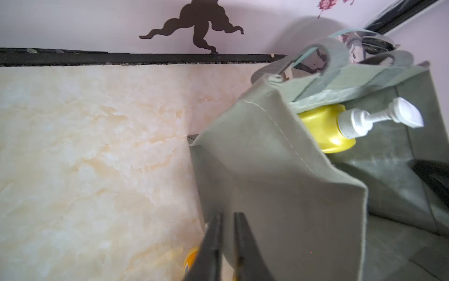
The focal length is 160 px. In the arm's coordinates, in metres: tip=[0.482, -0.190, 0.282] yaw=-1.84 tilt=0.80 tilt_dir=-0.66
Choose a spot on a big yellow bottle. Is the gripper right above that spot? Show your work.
Big yellow bottle: at (334, 125)
Where the gripper would land: (182, 192)
Error right in the image ≈ 0.178 m
Error up in the image ≈ 0.092 m
Image right, in the arm's axes = (cos(yaw), sin(yaw)) = (cos(-1.84), sin(-1.84)) = (-0.266, -0.964)
Image up, in the arm's axes = (-sin(yaw), cos(yaw)) = (0.964, -0.266)
Move = error right × image right + error up × image up = 0.178 × (-0.266, -0.964) + 0.092 × (0.964, -0.266) = (0.041, -0.196) m
New position = tip + move = (0.482, -0.190) + (0.041, -0.196) = (0.523, -0.386) m
Length of the move = √(0.041² + (-0.196)²) = 0.200 m
Lined up (within 0.02 m)? 0.200 ≥ 0.02, so no
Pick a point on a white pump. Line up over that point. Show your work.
White pump: at (356, 121)
Where the gripper would land: (182, 192)
Error right in the image ≈ 0.186 m
Error up in the image ≈ 0.091 m
Image right, in the arm's axes = (cos(yaw), sin(yaw)) = (cos(-1.84), sin(-1.84)) = (-0.266, -0.964)
Image up, in the arm's axes = (-sin(yaw), cos(yaw)) = (0.964, -0.266)
Move = error right × image right + error up × image up = 0.186 × (-0.266, -0.964) + 0.091 × (0.964, -0.266) = (0.038, -0.204) m
New position = tip + move = (0.482, -0.190) + (0.038, -0.204) = (0.520, -0.394) m
Length of the move = √(0.038² + (-0.204)²) = 0.208 m
Lined up to begin with (within 0.02 m)? 0.208 ≥ 0.02, so no
